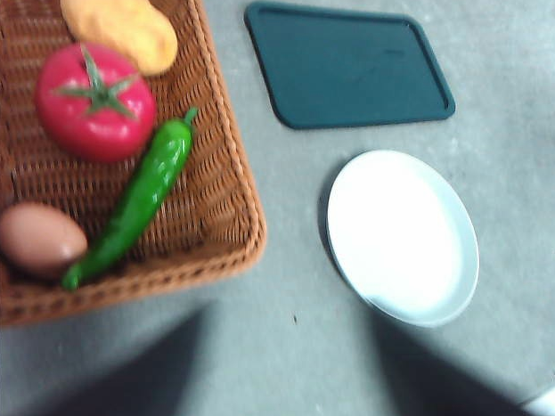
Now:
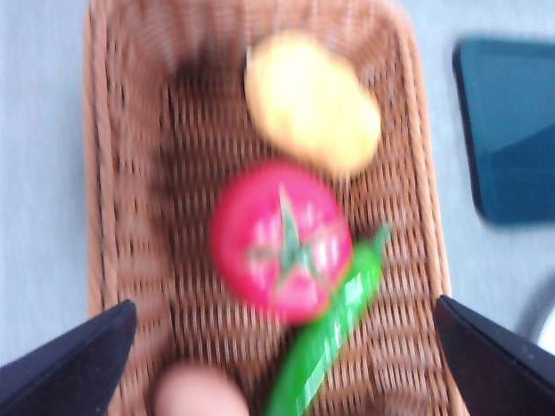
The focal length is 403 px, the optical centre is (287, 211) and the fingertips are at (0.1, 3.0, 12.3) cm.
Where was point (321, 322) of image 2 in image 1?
[144, 170]
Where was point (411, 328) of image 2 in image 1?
[217, 169]
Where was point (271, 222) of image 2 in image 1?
[80, 74]
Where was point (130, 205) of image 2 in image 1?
out of view
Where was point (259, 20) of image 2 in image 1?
out of view
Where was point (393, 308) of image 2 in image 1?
[205, 163]
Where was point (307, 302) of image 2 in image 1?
[120, 132]
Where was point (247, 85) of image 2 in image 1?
[62, 3]
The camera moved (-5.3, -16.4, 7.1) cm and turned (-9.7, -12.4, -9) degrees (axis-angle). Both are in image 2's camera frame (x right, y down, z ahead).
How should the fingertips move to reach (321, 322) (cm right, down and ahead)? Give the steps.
In image 1: (144, 170)
Lens distortion: small
With the camera's turn undone = (144, 170) rotated by (9.7, 12.4, 9) degrees = (246, 88)
Disparity in y = 88 - 322 = -234 px
Pixels from centre = 88 - 211 = -123 px
Depth = (focal length × move down - pixels from centre × move ahead) / disparity = (403 × (-16.4) - (-123) × 7.1) / (-234) = (-6609.2 - (-873.3)) / (-234) = -5735.9 / (-234) = 24.5 cm
Right of the camera = (x - centre x) × depth / focal length = (321 - 287) × 24.5 / 403 = 2.1 cm
Down from the camera = (y - centre y) × depth / focal length = (322 - 211) × 24.5 / 403 = 6.7 cm
Offset = (right, down, depth) - fingertips = (2.1, 6.7, 24.5) - (0.1, 3.0, 12.3) = (2.0, 3.7, 12.2) cm
Between the fingers? no
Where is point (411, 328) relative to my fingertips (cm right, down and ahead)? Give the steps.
In image 1: (217, 169)
Lens distortion: small
With the camera's turn undone = (217, 169) rotated by (9.7, 12.4, 9) degrees = (317, 95)
Disparity in y = 95 - 328 = -233 px
Pixels from centre = 95 - 211 = -116 px
Depth = (focal length × move down - pixels from centre × move ahead) / disparity = (403 × (-16.4) - (-116) × 7.1) / (-233) = (-6609.2 - (-823.6)) / (-233) = -5785.6 / (-233) = 24.8 cm
Right of the camera = (x - centre x) × depth / focal length = (411 - 287) × 24.8 / 403 = 7.6 cm
Down from the camera = (y - centre y) × depth / focal length = (328 - 211) × 24.8 / 403 = 7.2 cm
Offset = (right, down, depth) - fingertips = (7.6, 7.2, 24.8) - (0.1, 3.0, 12.3) = (7.5, 4.2, 12.5) cm
Between the fingers? no
